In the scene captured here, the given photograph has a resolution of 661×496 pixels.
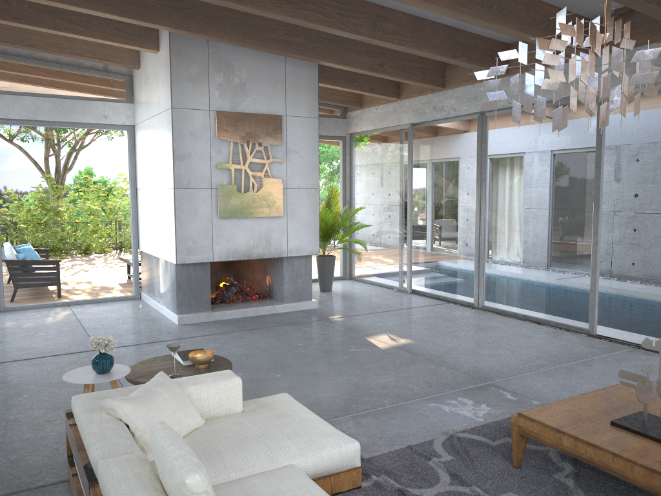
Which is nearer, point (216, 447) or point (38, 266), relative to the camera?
point (216, 447)

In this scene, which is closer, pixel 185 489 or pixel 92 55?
pixel 185 489

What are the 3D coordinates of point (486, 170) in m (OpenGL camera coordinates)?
(2.15, 1.07, -7.90)

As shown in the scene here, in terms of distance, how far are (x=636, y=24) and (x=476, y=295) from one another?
392 cm

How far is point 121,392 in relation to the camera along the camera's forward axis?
10.8 ft

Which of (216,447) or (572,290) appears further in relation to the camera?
(572,290)

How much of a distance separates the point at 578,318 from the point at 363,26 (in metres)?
4.16

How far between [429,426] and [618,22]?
9.20 ft

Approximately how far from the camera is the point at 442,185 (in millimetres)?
8682

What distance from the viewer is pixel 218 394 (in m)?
3.50

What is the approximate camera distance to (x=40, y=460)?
141 inches

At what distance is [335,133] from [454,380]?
6445 millimetres

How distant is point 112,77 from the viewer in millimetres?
8525

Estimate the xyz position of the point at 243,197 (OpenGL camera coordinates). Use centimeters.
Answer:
(-113, 66, -745)

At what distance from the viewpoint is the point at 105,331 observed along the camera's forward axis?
687 cm

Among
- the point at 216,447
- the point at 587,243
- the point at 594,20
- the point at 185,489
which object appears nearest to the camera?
the point at 185,489

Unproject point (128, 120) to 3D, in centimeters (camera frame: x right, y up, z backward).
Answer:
(-307, 193, -867)

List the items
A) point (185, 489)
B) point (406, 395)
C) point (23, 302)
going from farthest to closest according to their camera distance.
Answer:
1. point (23, 302)
2. point (406, 395)
3. point (185, 489)

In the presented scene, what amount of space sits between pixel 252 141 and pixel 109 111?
103 inches

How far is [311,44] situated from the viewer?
714 centimetres

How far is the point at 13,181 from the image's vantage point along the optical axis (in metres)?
8.03

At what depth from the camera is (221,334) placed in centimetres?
672

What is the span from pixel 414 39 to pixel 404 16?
0.28 meters
